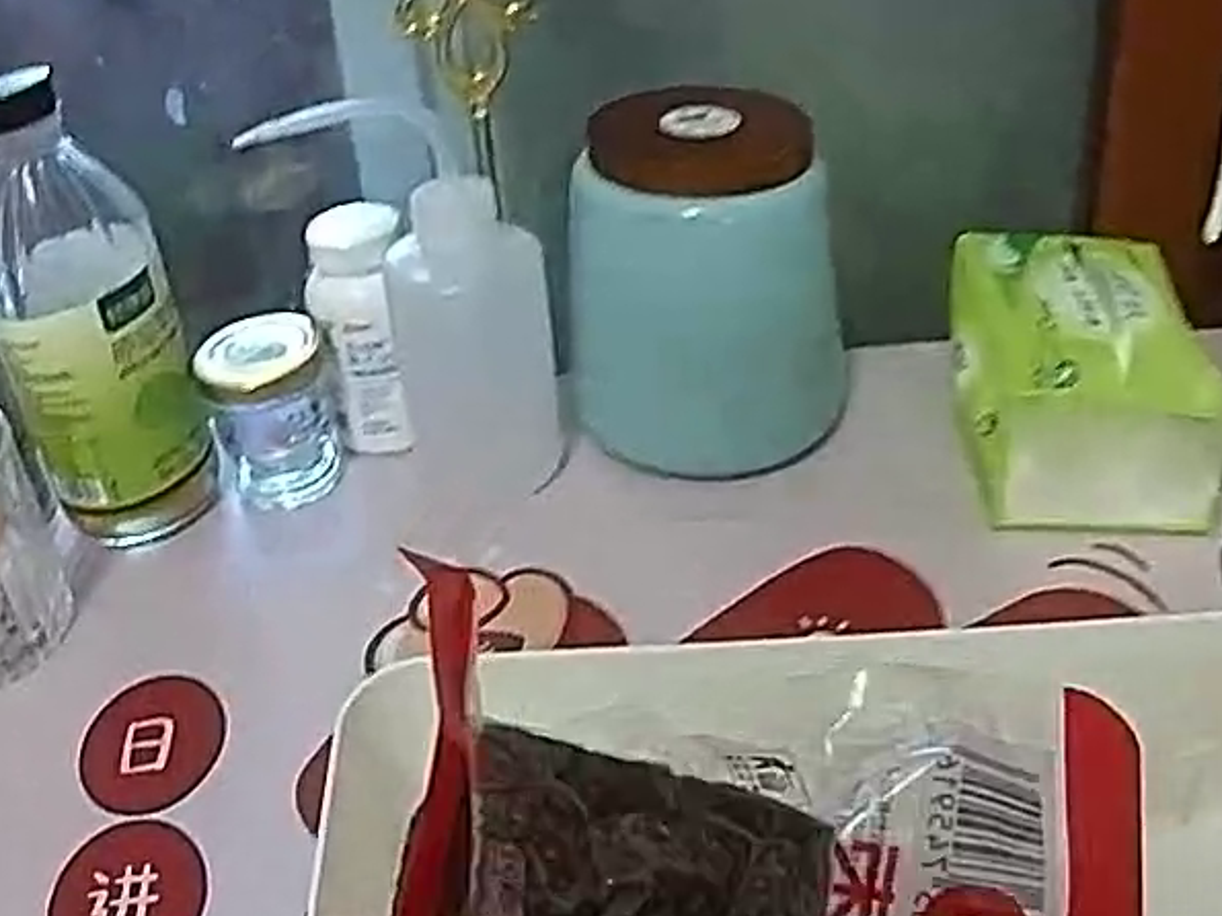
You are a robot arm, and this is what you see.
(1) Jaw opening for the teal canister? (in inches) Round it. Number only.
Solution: 4
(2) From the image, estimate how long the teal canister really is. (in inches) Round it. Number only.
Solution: 6
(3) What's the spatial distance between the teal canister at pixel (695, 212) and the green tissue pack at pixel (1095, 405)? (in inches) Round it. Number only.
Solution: 6
